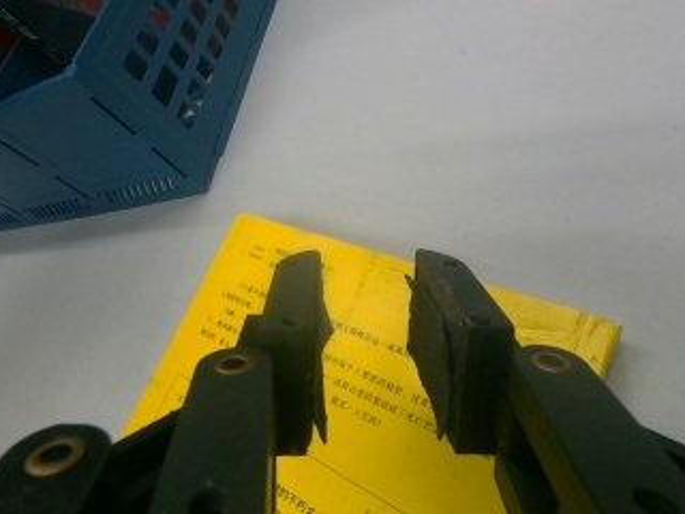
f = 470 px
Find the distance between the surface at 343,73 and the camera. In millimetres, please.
251 mm or so.
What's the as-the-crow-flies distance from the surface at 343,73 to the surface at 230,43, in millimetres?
It comes to 79 mm.
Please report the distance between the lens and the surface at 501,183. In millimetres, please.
Close to 179 mm.
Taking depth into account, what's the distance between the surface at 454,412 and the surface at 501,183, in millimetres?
Around 122 mm.
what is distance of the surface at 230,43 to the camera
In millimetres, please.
I'd estimate 278 mm.
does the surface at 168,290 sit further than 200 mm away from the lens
yes
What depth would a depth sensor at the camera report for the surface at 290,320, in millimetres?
Looks like 78 mm.
